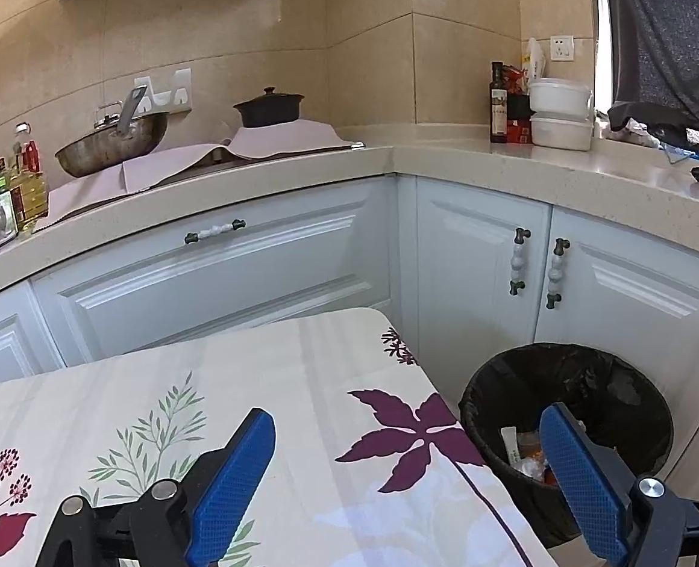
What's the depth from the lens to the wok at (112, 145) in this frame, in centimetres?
64.7 centimetres
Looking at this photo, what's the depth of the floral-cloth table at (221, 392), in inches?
13.9 inches
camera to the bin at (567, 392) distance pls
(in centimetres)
46.6 centimetres
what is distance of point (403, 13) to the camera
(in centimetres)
77.2 centimetres
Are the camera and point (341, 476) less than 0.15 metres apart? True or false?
False
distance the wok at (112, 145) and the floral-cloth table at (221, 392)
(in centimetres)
64.2 centimetres
